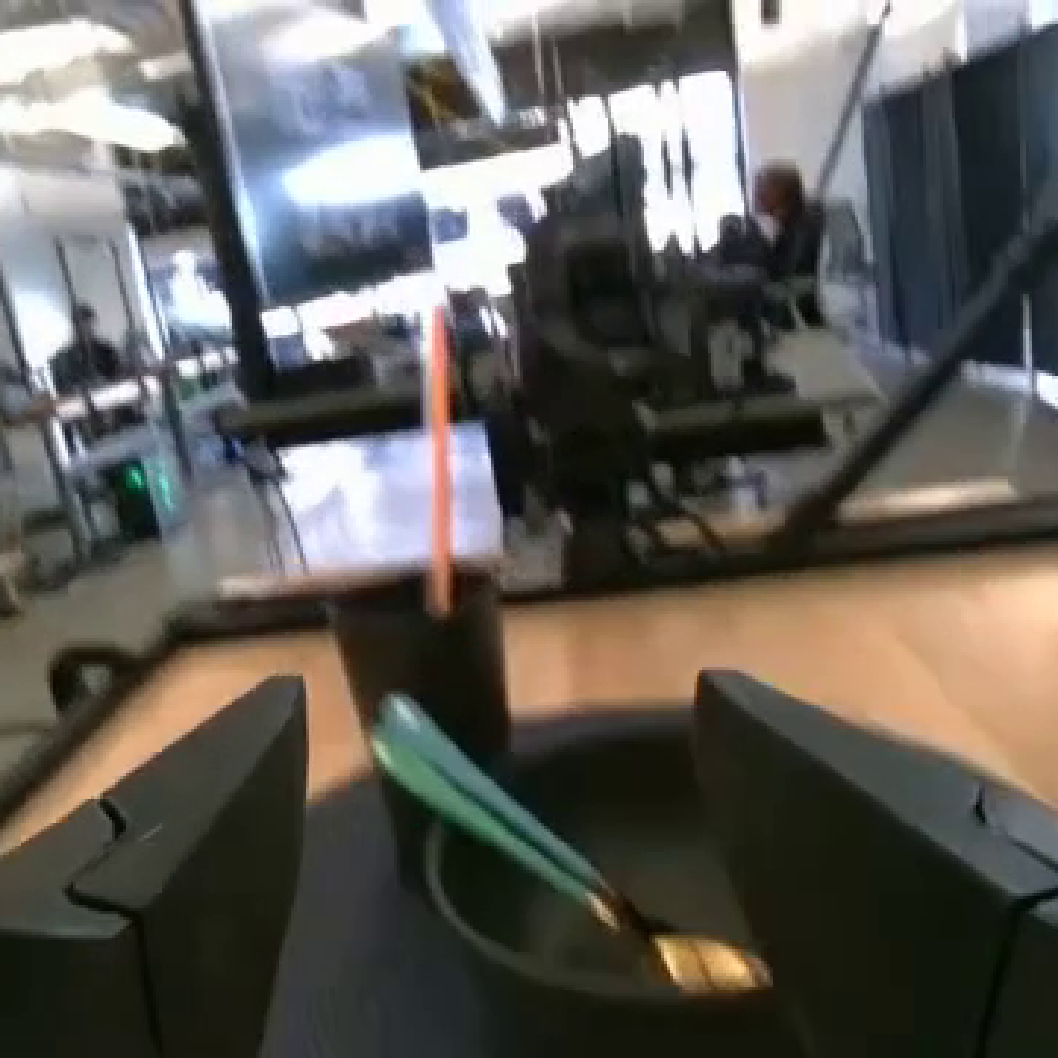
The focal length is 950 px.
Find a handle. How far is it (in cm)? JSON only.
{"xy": [407, 768], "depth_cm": 34.9}
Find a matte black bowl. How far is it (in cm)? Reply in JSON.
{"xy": [583, 1000], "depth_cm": 25.5}
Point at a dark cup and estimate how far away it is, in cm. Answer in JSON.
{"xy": [418, 656], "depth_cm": 43.5}
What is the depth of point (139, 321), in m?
5.35
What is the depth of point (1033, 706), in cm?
47.9
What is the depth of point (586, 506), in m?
0.76
